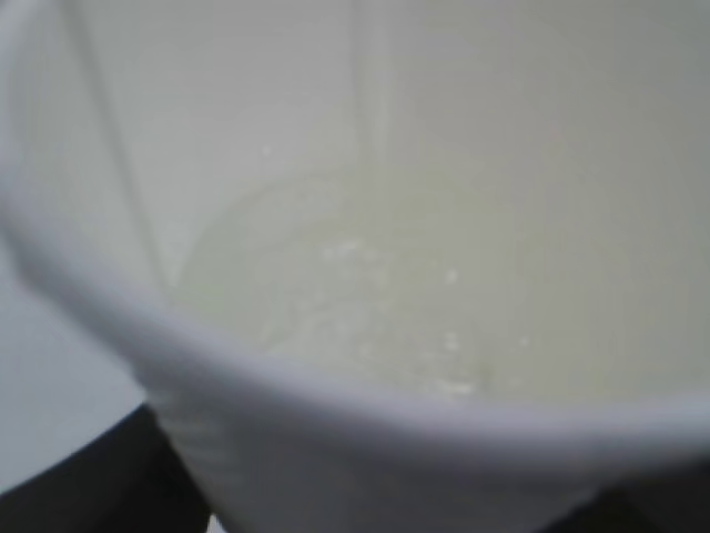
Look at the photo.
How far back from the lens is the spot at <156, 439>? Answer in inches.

3.3 in

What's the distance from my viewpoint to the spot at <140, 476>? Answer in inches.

2.9 in

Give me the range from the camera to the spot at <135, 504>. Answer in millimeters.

69 mm

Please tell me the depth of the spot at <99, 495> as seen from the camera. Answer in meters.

0.068 m

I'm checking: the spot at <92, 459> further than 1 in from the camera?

Yes

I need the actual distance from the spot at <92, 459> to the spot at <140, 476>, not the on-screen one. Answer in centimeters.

0.9 cm

